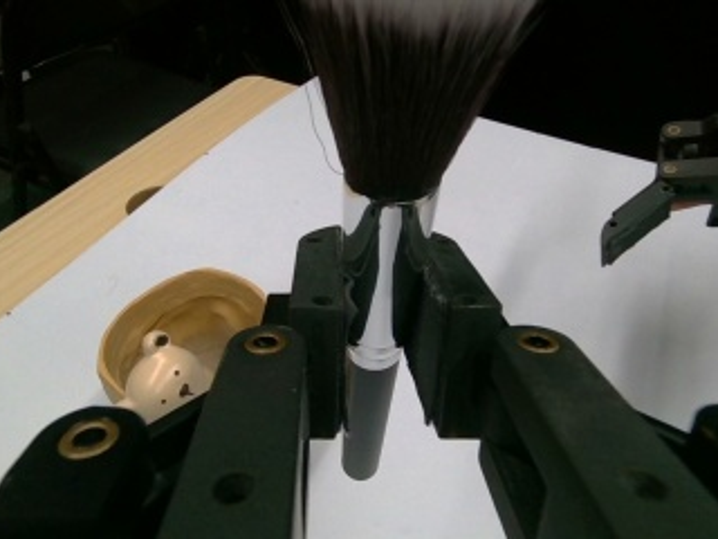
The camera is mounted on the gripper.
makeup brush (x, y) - column 387, row 144
